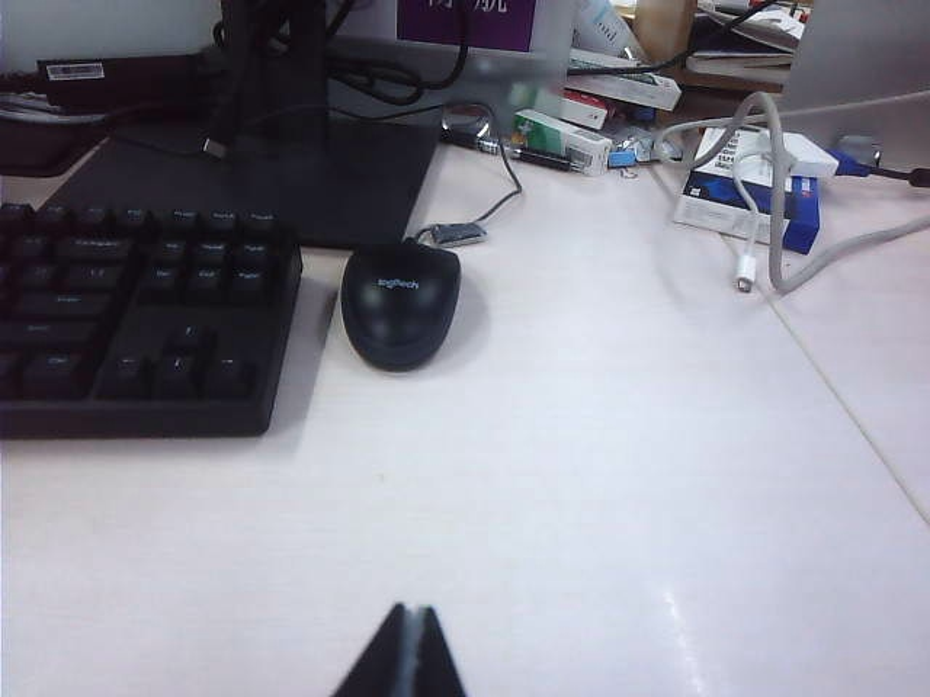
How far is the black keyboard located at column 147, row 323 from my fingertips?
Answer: 9.7 inches.
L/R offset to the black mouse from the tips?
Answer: Left by 1.3 inches.
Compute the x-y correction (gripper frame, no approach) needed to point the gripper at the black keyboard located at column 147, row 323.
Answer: Left by 5.5 inches; down by 2.1 inches.
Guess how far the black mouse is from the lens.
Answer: 12.9 inches.
